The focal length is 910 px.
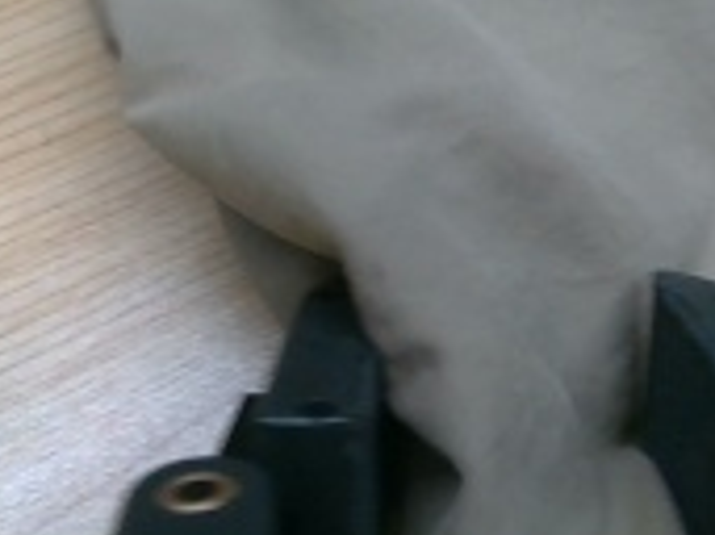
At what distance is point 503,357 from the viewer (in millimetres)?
90

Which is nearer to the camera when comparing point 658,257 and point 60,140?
point 658,257

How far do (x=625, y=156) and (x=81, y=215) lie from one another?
0.073 meters

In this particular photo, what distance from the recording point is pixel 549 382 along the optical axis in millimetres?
91

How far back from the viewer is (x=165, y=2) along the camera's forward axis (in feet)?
0.394

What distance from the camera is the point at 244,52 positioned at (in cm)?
11.2

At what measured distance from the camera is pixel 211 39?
0.374 feet

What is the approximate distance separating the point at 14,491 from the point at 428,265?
0.057 m

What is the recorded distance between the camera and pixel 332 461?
7.4 centimetres

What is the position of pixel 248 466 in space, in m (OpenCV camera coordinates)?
(-0.009, 0.016, 0.074)

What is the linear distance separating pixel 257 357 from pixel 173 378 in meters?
0.012

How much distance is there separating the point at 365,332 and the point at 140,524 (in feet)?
0.103

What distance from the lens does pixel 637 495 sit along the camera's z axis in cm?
8.8

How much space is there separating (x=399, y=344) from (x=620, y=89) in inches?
1.97

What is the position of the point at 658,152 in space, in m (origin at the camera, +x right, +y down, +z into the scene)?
(0.037, -0.014, 0.109)

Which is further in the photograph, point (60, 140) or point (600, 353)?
point (60, 140)

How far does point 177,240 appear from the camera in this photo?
4.90 inches

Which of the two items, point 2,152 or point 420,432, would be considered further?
point 2,152

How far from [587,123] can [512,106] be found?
14 mm

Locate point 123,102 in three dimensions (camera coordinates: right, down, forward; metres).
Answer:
(-0.032, -0.023, 0.131)

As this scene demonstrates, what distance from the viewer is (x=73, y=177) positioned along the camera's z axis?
13.0 centimetres
